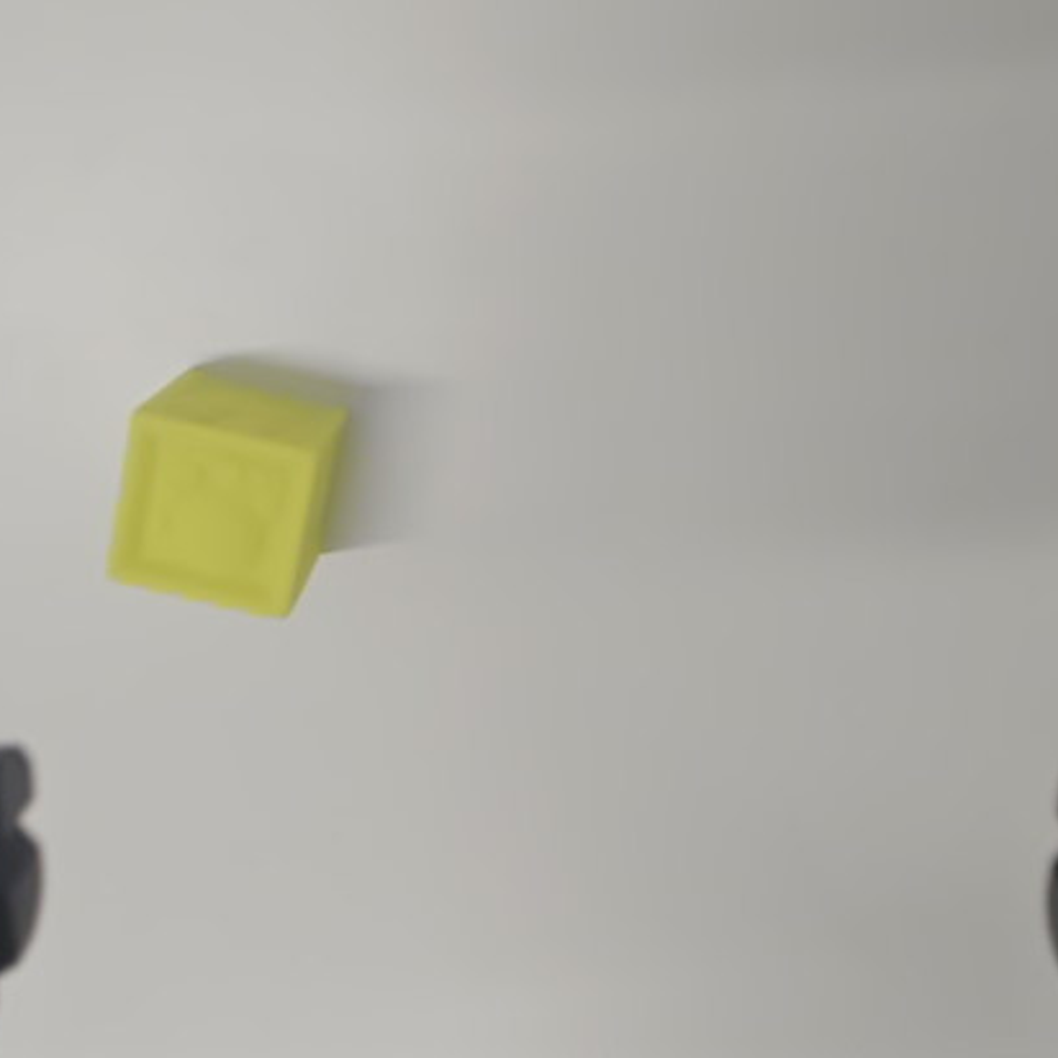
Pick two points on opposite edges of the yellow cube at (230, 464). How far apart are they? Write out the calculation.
Real size ~ 6.9 cm
Opposite edges: (201, 598), (248, 387)
Apparent size = sqrt((248 - 201)**2 + (598 - 387)**2) = 216 px
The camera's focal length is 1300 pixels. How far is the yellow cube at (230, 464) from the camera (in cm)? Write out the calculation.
Distance from the camera = focal length * real size / apparent size = 1300 * 6.9 / 216 = 41.5 cm
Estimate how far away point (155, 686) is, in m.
0.454
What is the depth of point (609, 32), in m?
0.389
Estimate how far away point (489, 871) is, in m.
0.471
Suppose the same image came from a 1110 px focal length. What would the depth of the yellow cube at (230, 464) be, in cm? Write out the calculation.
Distance from the camera = focal length * real size / apparent size = 1110 * 6.9 / 216 = 35.5 cm
